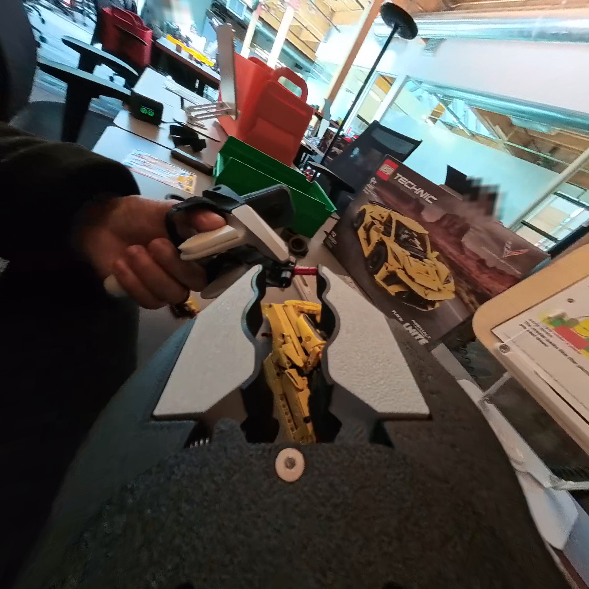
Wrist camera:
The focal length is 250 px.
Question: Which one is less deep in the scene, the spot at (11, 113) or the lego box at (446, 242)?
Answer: The lego box at (446, 242), it seems.

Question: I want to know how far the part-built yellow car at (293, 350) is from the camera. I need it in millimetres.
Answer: It's 273 mm away.

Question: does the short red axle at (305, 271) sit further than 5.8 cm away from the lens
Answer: yes

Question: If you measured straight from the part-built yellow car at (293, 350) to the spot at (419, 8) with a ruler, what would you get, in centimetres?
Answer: Looks like 652.6 cm.

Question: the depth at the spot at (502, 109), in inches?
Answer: Roughly 140.3 in from the viewpoint.

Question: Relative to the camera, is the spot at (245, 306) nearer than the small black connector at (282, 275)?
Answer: yes

